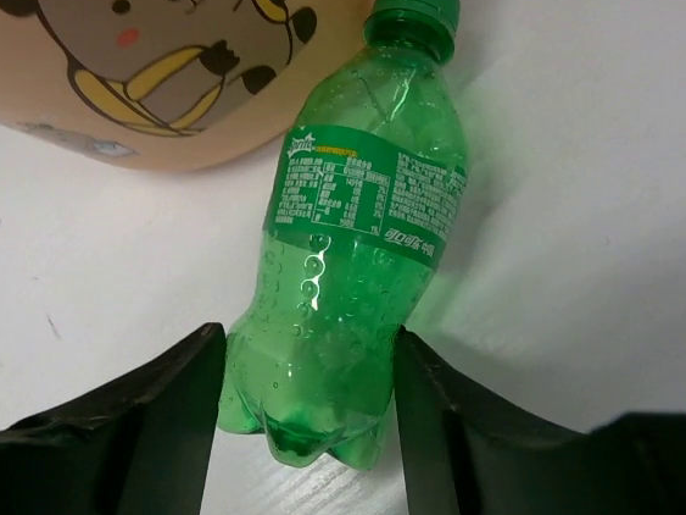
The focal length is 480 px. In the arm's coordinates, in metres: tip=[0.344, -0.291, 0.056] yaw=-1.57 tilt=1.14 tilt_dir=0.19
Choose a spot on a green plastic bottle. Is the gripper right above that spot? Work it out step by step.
Green plastic bottle: pixel (346, 272)
Spot straight below the gripper: (308, 342)
Gap right in the picture ≈ 0.019 m
Gap up in the picture ≈ 0.016 m
Picture right, in the arm's axes = (cos(yaw), sin(yaw)) = (cos(-1.57), sin(-1.57)) = (0.001, -1.000)
Picture up, in the arm's axes = (-sin(yaw), cos(yaw)) = (1.000, 0.001)
Move = gap right * picture right + gap up * picture up = 0.019 * (0.001, -1.000) + 0.016 * (1.000, 0.001) = (0.016, -0.019) m
Goal = tip + move = (0.344, -0.291) + (0.016, -0.019) = (0.360, -0.310) m
Length of the move = sqrt(0.016^2 + (-0.019)^2) = 0.025 m
Lined up (within 0.02 m)? 0.025 >= 0.02, so no
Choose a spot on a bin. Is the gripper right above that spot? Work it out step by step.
Bin: pixel (84, 101)
Spot straight below the gripper: (308, 342)
Gap right in the picture ≈ -0.068 m
Gap up in the picture ≈ 0.078 m
Picture right, in the arm's axes = (cos(yaw), sin(yaw)) = (cos(-1.57), sin(-1.57)) = (0.001, -1.000)
Picture up, in the arm's axes = (-sin(yaw), cos(yaw)) = (1.000, 0.001)
Move = gap right * picture right + gap up * picture up = -0.068 * (0.001, -1.000) + 0.078 * (1.000, 0.001) = (0.078, 0.068) m
Goal = tip + move = (0.344, -0.291) + (0.078, 0.068) = (0.422, -0.223) m
Length of the move = sqrt(0.078^2 + 0.068^2) = 0.103 m
Lined up (within 0.02 m)? 0.103 >= 0.02, so no
